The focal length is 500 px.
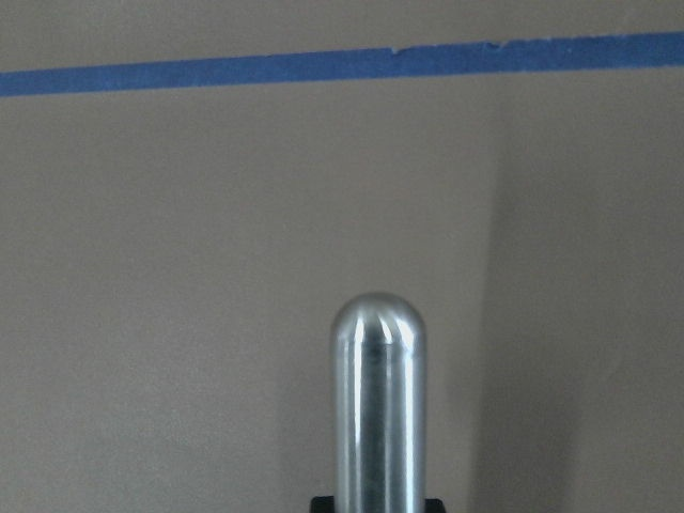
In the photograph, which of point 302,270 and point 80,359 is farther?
point 80,359

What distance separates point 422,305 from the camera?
17.8cm

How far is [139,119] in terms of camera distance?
19.5cm

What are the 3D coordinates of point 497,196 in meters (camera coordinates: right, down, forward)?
(0.051, -0.021, 0.165)

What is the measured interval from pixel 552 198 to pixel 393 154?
0.176 ft

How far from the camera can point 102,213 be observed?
20.7 cm

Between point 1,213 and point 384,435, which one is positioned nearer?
point 384,435

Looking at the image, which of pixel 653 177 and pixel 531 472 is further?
pixel 531 472

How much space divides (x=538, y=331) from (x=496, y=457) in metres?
0.05

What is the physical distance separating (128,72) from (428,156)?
4.75 inches

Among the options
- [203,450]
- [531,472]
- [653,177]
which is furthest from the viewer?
[203,450]

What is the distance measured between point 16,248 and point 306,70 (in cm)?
15.4

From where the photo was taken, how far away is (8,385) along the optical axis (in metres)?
0.24

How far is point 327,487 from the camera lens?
0.658ft

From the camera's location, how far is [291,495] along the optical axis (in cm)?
20.5

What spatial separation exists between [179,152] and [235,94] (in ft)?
0.11

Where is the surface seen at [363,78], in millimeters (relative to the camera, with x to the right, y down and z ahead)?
(7, -62, 170)

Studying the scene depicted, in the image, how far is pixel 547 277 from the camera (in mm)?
165

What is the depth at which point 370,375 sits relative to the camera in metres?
0.16

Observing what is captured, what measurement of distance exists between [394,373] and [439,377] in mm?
28

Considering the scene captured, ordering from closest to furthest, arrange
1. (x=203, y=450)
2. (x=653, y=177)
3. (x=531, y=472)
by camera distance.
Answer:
(x=653, y=177), (x=531, y=472), (x=203, y=450)

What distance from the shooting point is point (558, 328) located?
16.7 cm

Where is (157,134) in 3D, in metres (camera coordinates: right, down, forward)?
(-0.072, -0.049, 0.194)
